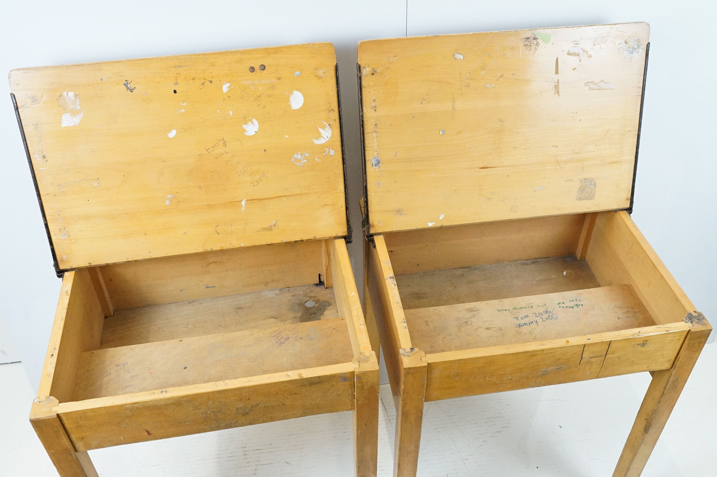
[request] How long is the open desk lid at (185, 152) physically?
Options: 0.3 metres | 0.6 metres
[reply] 0.6 metres
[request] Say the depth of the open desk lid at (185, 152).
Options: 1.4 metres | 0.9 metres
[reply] 1.4 metres
